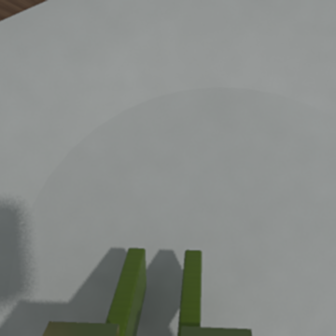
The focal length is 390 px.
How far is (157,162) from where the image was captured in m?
0.150

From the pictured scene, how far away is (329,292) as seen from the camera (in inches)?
5.09

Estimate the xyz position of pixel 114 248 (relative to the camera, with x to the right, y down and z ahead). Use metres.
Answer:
(-0.018, 0.027, 0.133)

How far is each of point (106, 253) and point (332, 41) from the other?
0.136 m

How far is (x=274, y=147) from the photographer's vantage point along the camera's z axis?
6.14 inches

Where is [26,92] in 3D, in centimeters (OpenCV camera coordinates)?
(-5.3, -2.9, 15.3)

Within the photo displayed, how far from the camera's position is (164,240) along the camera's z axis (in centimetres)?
13.6

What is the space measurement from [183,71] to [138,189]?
5.8 centimetres

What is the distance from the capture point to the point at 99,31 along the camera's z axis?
6.62 inches

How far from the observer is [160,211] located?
0.461 ft

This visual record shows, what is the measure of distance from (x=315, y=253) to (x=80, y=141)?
9.6 cm

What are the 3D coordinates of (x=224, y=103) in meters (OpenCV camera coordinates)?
(0.024, -0.028, 0.165)

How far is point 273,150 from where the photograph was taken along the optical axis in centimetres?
15.5

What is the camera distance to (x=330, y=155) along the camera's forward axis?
0.511 ft

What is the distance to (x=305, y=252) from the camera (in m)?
0.136
